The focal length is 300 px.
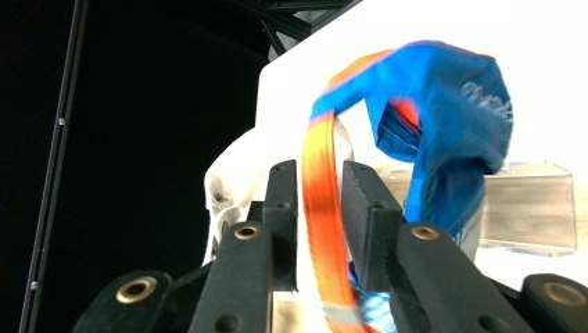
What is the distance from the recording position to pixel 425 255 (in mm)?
63

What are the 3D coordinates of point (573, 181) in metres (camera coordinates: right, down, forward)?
(0.232, 0.011, 0.247)

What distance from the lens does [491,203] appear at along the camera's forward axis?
0.293 metres

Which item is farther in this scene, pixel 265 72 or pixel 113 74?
pixel 113 74

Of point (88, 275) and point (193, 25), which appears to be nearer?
point (88, 275)

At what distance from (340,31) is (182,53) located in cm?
107.6

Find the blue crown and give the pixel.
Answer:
[443,125]

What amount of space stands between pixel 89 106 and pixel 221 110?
1.756 ft

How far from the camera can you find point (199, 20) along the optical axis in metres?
1.429

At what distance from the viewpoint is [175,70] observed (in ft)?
4.368

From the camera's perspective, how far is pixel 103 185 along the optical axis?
3.660 ft

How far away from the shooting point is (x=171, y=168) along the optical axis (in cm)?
127.4

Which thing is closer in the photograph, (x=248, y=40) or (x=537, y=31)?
(x=537, y=31)

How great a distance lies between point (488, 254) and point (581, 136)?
0.128 m

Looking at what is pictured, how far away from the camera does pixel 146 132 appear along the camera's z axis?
1.230 meters

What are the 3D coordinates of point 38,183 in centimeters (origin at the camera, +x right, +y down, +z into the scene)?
(-85.5, 5.6, 100.2)

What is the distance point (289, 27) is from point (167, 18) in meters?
0.596

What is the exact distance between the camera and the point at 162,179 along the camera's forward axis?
1.252m
